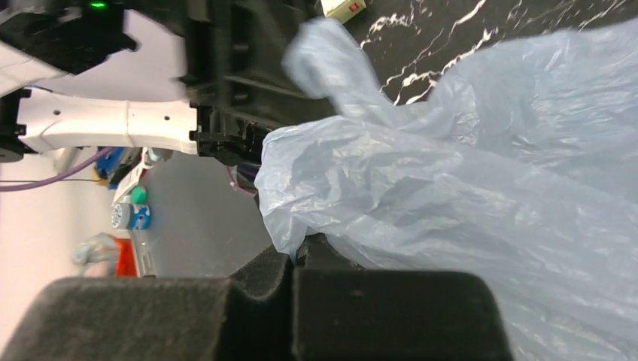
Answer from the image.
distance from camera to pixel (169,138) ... 42 centimeters
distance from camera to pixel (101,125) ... 39 centimeters
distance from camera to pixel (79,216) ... 214 centimeters
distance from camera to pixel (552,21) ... 32 centimeters
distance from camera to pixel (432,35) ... 40 centimeters
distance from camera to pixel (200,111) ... 43 centimeters
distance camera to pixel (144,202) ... 84 centimeters
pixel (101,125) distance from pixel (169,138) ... 8 centimeters
